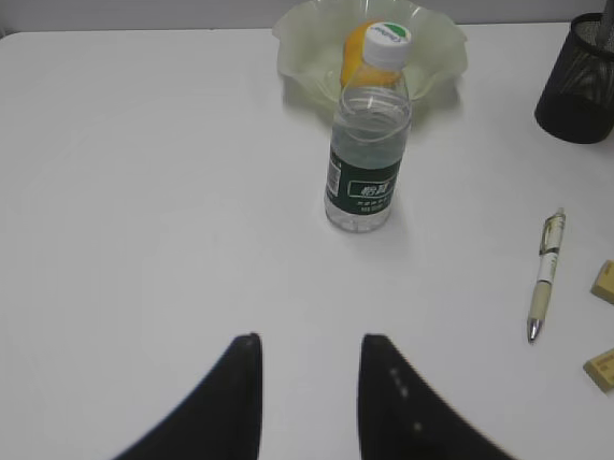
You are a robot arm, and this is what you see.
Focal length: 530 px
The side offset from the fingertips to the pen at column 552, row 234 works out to 20.6 centimetres to the right.
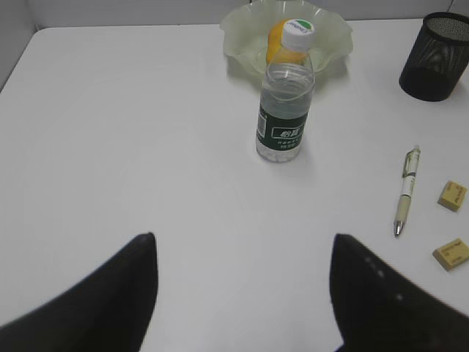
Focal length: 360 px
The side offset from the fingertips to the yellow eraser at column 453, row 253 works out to 21.4 centimetres to the right.
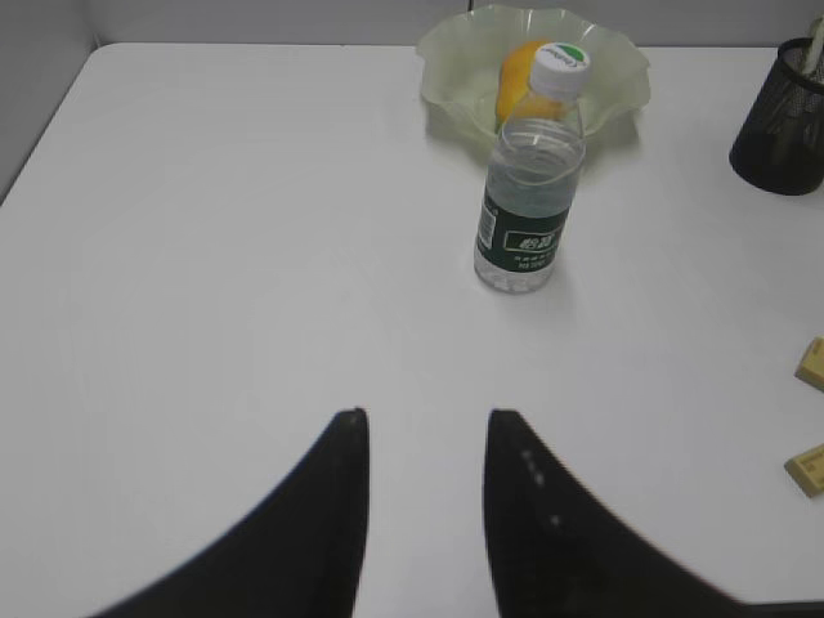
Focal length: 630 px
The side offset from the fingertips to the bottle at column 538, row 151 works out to 6.9 centimetres to the right.
